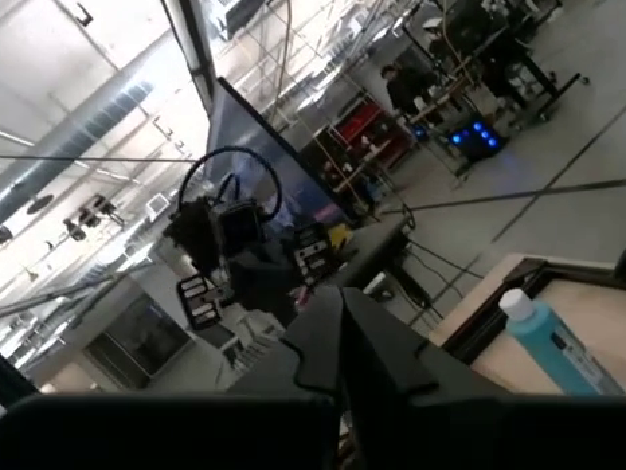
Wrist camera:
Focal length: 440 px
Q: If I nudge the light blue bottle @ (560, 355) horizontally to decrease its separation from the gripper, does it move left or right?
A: left
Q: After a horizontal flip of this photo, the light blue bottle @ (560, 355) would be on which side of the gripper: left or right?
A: left
